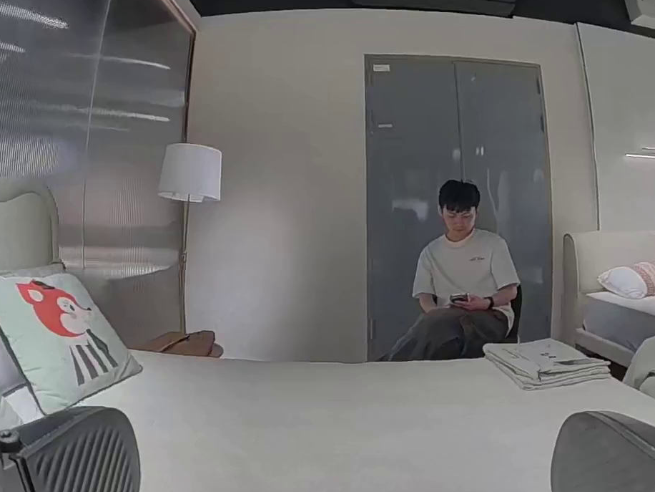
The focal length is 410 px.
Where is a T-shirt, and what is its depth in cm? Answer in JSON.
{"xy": [476, 264], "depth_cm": 188.6}
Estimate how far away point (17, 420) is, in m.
0.56
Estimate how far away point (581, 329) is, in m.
2.58
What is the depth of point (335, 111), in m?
2.94
